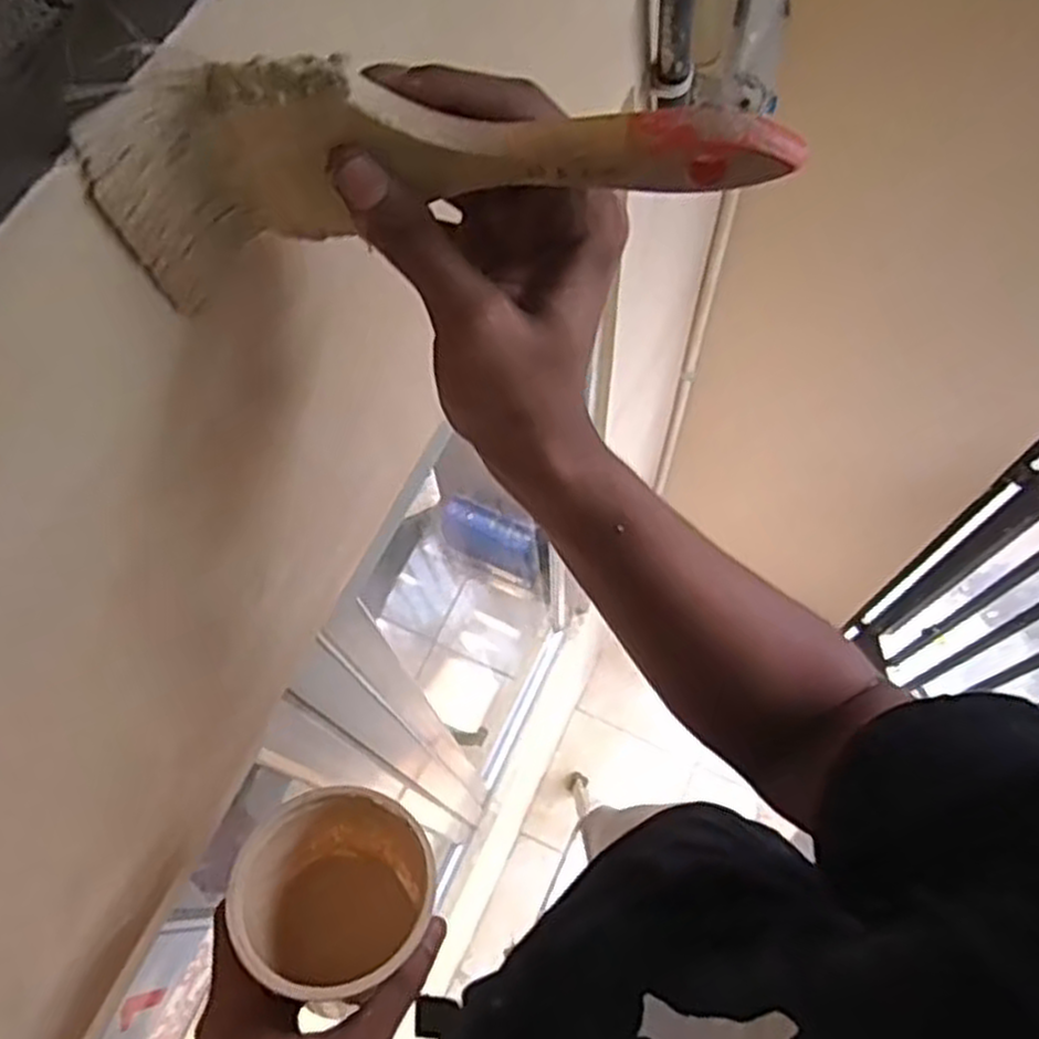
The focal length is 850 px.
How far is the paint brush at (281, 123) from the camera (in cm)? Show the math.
Edges: (134, 263), (771, 118)
Real size across the line of sight ~ 19.5 cm
Apparent size = sqrt((771 - 134)**2 + (263 - 118)**2) = 653 px
Distance from the camera = focal length * real size / apparent size = 850 * 19.5 / 653 = 25.4 cm
